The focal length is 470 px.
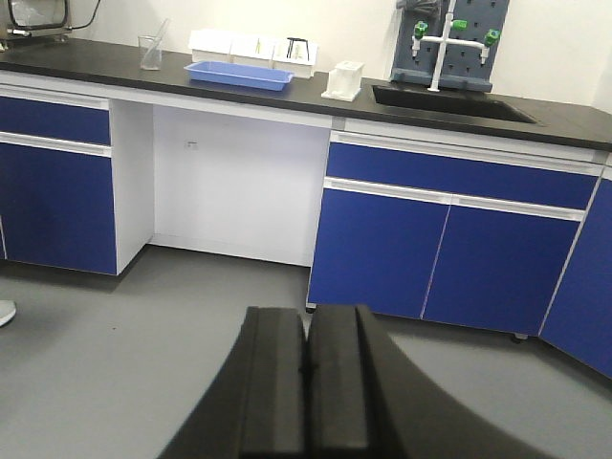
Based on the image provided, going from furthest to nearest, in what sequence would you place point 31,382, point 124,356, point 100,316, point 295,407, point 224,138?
point 224,138, point 100,316, point 124,356, point 31,382, point 295,407

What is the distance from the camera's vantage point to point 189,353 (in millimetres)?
1449

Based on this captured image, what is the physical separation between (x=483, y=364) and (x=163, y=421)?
993mm

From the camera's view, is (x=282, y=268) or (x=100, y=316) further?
(x=282, y=268)

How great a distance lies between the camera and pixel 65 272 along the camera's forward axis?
5.820 feet

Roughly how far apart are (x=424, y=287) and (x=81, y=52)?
144.5 cm

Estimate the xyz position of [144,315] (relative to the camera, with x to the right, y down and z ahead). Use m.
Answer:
(-0.538, 0.335, 1.596)

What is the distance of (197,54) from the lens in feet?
5.785

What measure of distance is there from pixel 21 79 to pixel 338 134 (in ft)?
3.095

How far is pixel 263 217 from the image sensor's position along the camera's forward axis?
189.4 cm

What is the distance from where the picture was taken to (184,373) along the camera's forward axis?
1.366m

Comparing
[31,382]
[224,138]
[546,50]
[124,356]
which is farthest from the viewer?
[546,50]

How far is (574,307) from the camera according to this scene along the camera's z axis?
57.96 inches

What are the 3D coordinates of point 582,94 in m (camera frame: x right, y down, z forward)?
(1.133, -0.497, 1.952)

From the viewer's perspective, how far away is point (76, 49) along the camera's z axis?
5.753 feet

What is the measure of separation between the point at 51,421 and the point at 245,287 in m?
0.791

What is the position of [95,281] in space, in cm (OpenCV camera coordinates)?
(-76.8, 24.2, 174.2)

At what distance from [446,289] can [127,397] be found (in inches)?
39.33

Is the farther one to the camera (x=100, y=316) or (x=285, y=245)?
(x=285, y=245)

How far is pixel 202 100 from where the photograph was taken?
53.83 inches

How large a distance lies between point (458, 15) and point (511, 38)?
240mm

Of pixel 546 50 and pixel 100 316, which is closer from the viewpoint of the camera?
pixel 100 316

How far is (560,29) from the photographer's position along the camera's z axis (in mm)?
1865
